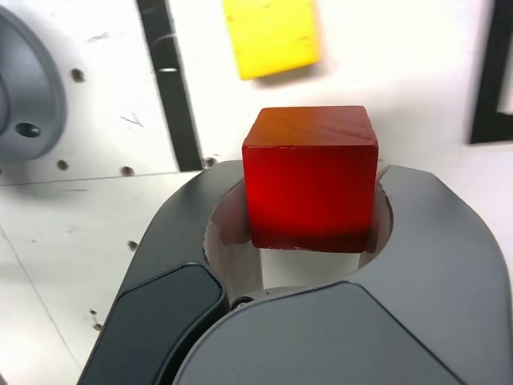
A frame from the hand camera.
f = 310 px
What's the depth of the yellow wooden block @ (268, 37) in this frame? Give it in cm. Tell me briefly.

Around 14.4 cm.

